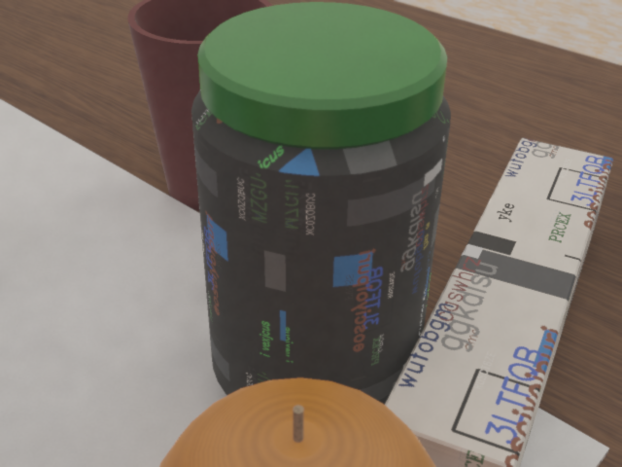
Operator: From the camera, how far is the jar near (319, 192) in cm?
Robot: 22.3 centimeters
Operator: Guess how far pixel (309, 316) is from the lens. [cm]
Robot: 25.0 centimeters
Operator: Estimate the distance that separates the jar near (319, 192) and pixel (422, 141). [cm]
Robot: 3.4 centimeters
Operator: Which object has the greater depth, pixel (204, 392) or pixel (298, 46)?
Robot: pixel (204, 392)
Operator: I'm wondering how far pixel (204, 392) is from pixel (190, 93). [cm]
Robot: 13.1 centimeters
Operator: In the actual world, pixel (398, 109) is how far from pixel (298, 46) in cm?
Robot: 4.0 centimeters
